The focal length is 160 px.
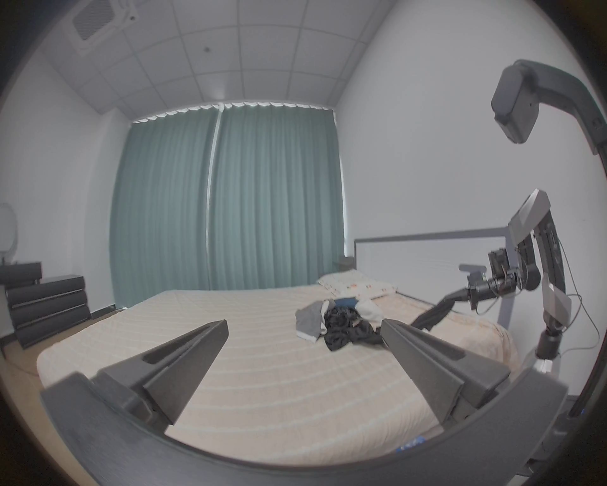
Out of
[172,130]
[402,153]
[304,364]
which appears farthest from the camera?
[172,130]

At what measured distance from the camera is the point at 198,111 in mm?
1736

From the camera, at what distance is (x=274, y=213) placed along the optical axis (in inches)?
76.53

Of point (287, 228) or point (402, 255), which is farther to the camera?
point (287, 228)

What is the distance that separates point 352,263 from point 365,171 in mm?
1008

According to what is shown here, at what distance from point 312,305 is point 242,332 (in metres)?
0.379

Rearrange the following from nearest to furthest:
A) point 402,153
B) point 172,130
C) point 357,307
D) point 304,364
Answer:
point 304,364, point 357,307, point 402,153, point 172,130

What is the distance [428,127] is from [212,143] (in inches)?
90.97

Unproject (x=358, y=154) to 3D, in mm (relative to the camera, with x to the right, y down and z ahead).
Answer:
(610, -977, 1641)

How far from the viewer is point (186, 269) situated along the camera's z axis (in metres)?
1.715

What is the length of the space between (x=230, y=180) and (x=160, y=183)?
0.984 m

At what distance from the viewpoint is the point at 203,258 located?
5.759 ft

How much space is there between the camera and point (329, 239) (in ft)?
6.878

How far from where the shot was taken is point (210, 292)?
1.388 metres

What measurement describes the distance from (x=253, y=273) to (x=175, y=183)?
1528mm

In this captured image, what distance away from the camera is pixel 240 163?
1863 mm

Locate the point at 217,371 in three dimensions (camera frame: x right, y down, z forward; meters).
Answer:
(-0.289, 0.436, 0.429)

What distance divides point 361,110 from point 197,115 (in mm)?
2227

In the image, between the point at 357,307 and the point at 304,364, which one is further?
the point at 357,307

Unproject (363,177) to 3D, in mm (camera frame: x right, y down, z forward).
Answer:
(626, -680, 1579)

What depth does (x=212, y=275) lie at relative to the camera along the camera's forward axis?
5.825ft

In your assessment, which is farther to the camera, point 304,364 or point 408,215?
point 408,215

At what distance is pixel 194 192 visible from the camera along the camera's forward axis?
174.6cm
